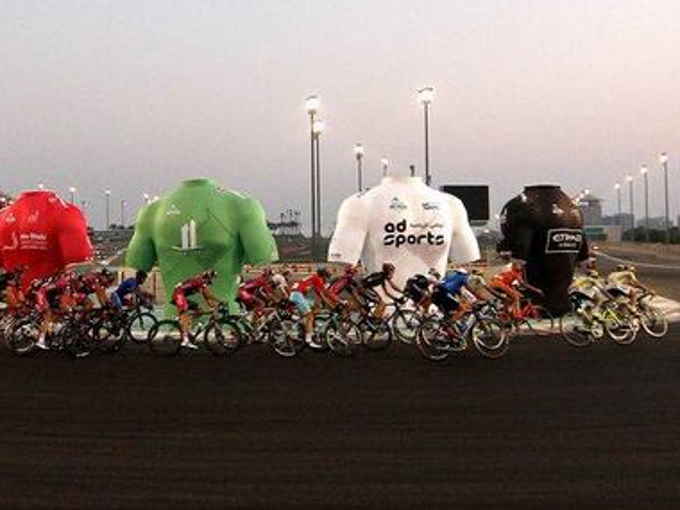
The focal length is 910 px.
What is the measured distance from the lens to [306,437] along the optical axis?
24.9 feet

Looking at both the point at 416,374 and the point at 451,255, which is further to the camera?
the point at 451,255

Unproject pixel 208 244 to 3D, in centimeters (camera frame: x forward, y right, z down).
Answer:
(1521, -223, -18)

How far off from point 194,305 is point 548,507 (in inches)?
338

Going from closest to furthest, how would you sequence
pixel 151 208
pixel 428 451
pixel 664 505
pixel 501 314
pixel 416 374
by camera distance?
pixel 664 505, pixel 428 451, pixel 416 374, pixel 501 314, pixel 151 208

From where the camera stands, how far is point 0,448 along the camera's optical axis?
698 centimetres

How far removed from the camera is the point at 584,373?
11.7 meters

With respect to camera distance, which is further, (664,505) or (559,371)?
(559,371)

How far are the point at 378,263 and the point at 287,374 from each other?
18.8ft

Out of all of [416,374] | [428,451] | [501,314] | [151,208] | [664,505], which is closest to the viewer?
[664,505]

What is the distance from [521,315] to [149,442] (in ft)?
26.6

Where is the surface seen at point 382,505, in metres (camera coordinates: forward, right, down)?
(5.66, 0.25, 1.55)

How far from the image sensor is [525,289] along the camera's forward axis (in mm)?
14992

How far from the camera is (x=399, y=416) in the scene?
8658 mm

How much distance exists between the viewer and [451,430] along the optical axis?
7.99 m

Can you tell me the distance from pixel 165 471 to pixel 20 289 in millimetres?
9374

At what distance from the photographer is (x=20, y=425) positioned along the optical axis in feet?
26.0

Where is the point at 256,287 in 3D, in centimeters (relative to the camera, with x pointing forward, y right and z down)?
(1403, -130, 50)

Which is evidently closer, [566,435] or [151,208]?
[566,435]

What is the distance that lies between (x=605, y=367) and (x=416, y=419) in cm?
466

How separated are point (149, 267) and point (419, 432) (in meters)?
9.49

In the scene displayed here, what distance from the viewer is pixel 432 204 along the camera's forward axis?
16.9m

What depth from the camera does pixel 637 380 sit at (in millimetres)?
11079
